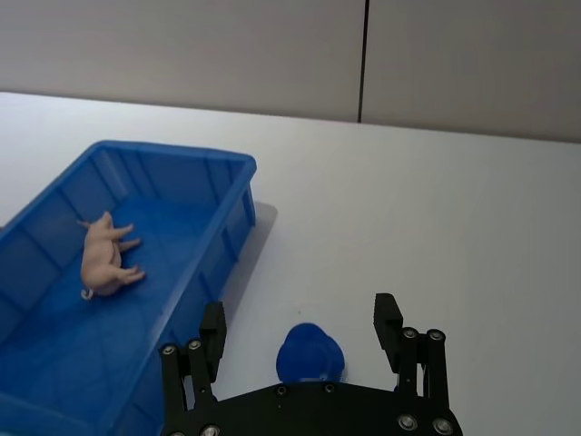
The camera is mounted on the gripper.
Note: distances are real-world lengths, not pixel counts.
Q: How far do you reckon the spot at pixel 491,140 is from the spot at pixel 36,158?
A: 0.588 meters.
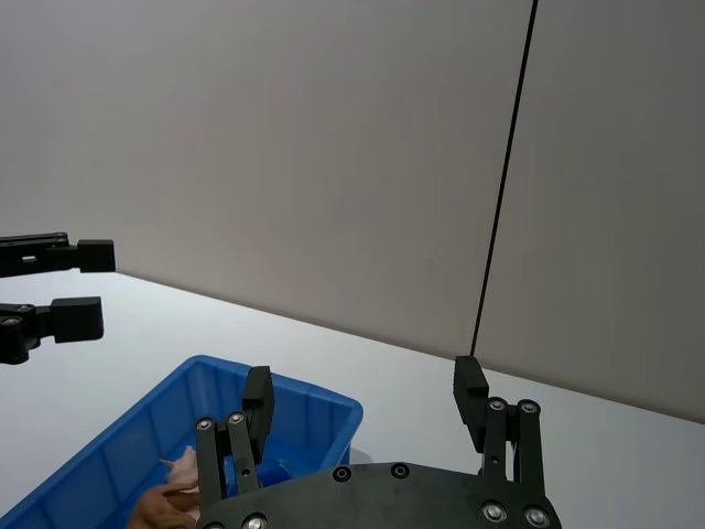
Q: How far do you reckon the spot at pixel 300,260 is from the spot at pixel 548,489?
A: 0.367 meters.
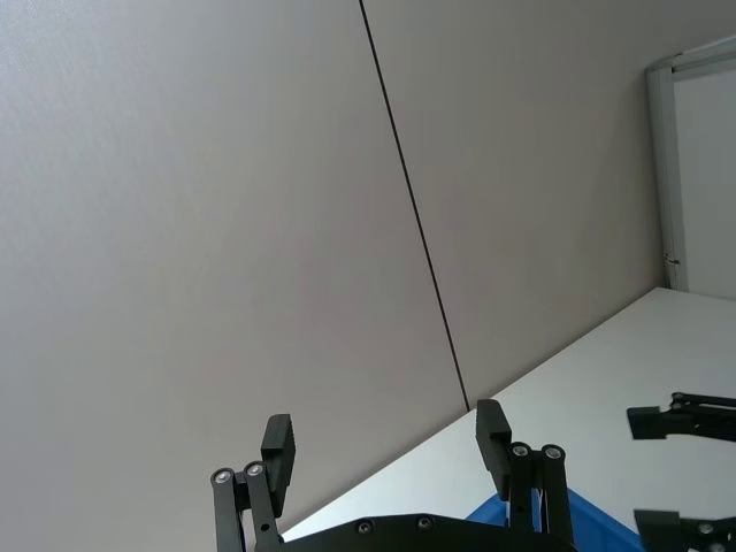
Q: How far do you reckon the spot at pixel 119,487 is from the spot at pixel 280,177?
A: 0.326 meters.
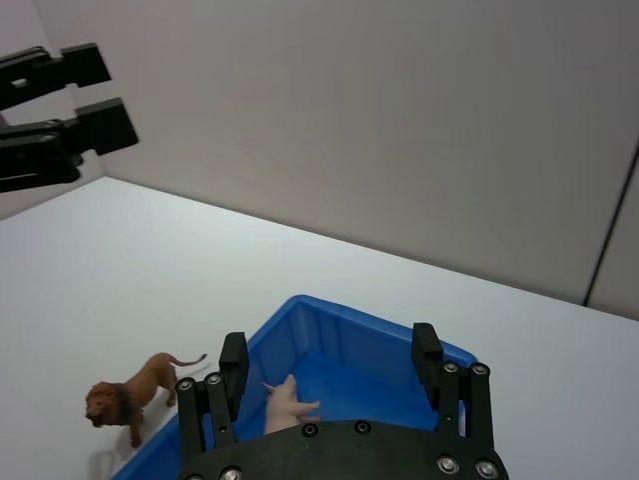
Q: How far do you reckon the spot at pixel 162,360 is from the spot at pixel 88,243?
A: 0.393 meters.
